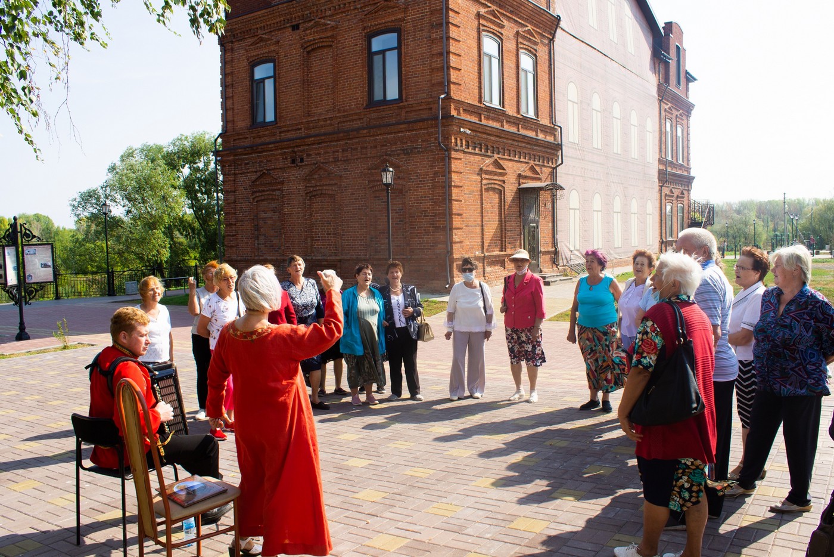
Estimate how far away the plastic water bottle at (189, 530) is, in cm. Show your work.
Opposite edges: (188, 518), (191, 546)
True size ~ 18.5 cm
Apparent size = sqrt((191 - 188)**2 + (546 - 518)**2) = 28 px
Focal length ~ 670 px
Distance from the camera = focal length * true size / apparent size = 670 * 18.5 / 28 = 442.7 cm
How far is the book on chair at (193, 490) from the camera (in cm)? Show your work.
Opposite edges: (171, 500), (220, 481)
True size ~ 31.2 cm
Apparent size = sqrt((220 - 171)**2 + (500 - 481)**2) = 53 px
Distance from the camera = focal length * true size / apparent size = 670 * 31.2 / 53 = 394.4 cm
